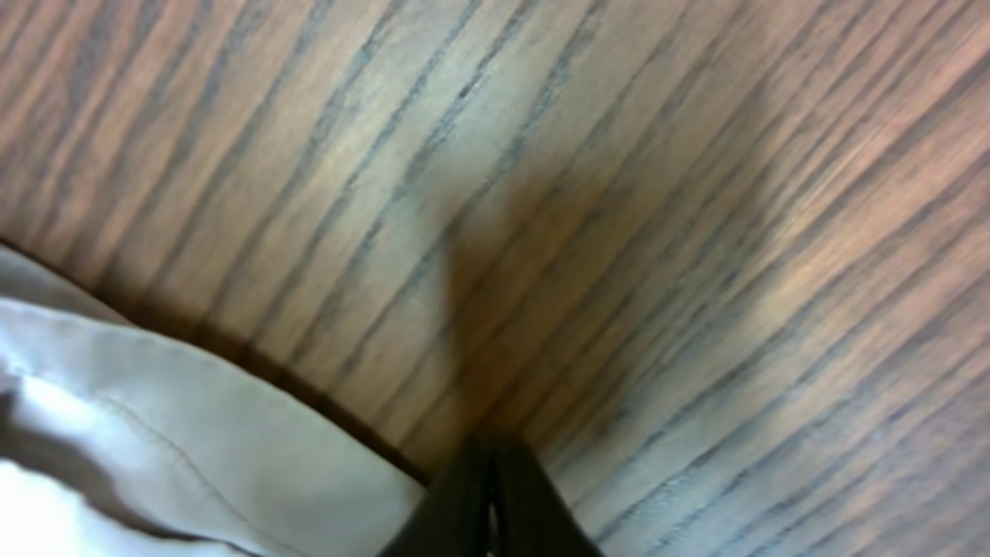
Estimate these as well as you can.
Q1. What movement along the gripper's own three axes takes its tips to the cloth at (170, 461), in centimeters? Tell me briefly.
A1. Travel 6.1 centimetres left, 0.1 centimetres down and 0.0 centimetres back.

